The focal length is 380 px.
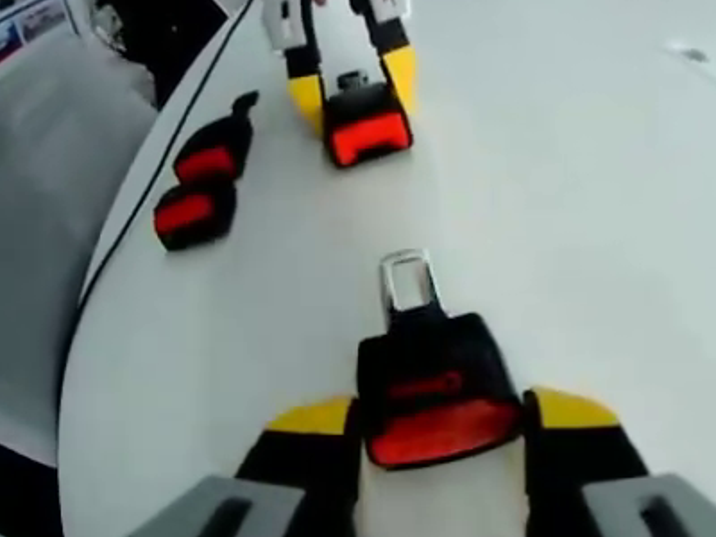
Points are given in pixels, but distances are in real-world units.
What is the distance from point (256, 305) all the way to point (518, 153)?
0.550 feet

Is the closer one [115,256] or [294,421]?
[294,421]

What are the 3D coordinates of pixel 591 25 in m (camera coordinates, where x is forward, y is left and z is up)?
(0.300, -0.254, 0.274)

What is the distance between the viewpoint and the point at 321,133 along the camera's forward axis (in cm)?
24.7

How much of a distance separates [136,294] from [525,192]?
0.242m

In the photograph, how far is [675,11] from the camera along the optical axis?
313 millimetres

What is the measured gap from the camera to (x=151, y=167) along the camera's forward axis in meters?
0.323

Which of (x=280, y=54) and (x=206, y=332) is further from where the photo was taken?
(x=280, y=54)

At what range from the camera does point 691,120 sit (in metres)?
0.175

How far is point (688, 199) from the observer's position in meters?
0.143

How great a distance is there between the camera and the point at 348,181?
22.1 centimetres

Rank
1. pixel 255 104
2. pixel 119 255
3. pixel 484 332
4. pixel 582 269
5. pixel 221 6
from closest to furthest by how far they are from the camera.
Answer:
pixel 484 332, pixel 582 269, pixel 119 255, pixel 255 104, pixel 221 6

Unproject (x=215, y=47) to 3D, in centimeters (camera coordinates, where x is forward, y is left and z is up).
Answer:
(58.2, 28.5, 39.4)

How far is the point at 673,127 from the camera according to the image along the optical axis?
17.6 centimetres

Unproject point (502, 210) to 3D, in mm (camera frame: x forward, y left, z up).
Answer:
(177, -71, 29)

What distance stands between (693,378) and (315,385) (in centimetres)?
15.3

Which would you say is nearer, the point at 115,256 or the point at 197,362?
the point at 197,362

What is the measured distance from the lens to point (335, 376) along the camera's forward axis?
0.150m

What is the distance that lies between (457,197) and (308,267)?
3.33 inches

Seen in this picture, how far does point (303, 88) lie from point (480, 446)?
0.730ft

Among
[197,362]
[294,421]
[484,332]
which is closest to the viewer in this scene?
[294,421]

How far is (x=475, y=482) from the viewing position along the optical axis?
0.361 ft

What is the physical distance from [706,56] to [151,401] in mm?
559
